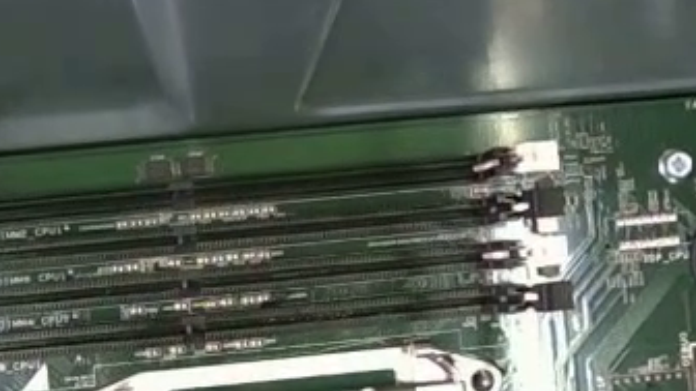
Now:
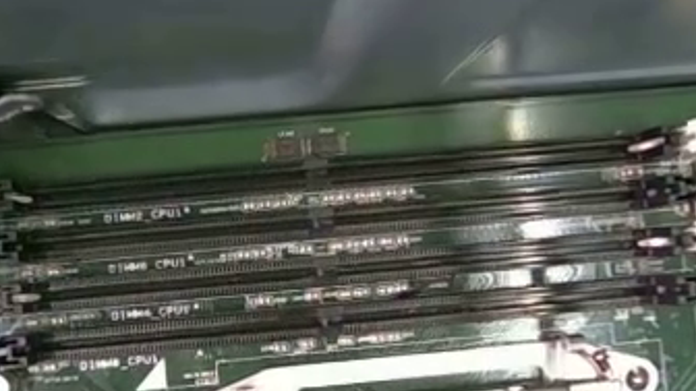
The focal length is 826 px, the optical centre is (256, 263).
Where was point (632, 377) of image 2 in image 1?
[478, 379]
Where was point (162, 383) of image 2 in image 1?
[45, 386]
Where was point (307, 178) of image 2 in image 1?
[173, 199]
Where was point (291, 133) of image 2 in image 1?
[161, 157]
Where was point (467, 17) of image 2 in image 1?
[273, 61]
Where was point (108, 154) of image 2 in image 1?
out of view
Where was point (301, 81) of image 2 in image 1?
[161, 112]
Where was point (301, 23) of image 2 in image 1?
[126, 68]
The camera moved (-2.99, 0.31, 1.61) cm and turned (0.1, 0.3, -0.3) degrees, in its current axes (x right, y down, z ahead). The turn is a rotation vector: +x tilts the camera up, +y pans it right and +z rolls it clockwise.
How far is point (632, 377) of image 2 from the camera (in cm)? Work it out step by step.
Match in image 1: (478, 379)
Lens distortion: small
Corrected for the turn = (478, 379) rotated by (-0.1, -0.3, 0.3) degrees = (473, 381)
Disparity in x = 473 - 632 = -159 px
Pixels from centre = 473 - 256 = 217 px
Depth = (focal length * move right - pixels from centre * move ahead) / disparity = (826 * (-2.99) - 217 * 1.61) / (-159) = (-2469.74 - 349.37) / (-159) = -2819.11 / (-159) = 17.7 cm
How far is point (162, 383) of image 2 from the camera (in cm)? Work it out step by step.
Match in image 1: (45, 386)
Lens distortion: small
Corrected for the turn = (45, 386) rotated by (-0.1, -0.3, 0.3) degrees = (40, 387)
Disparity in x = 40 - 162 = -122 px
Pixels from centre = 40 - 256 = -216 px
Depth = (focal length * move right - pixels from centre * move ahead) / disparity = (826 * (-2.99) - (-216) * 1.61) / (-122) = (-2469.74 - (-347.76)) / (-122) = -2121.98 / (-122) = 17.4 cm
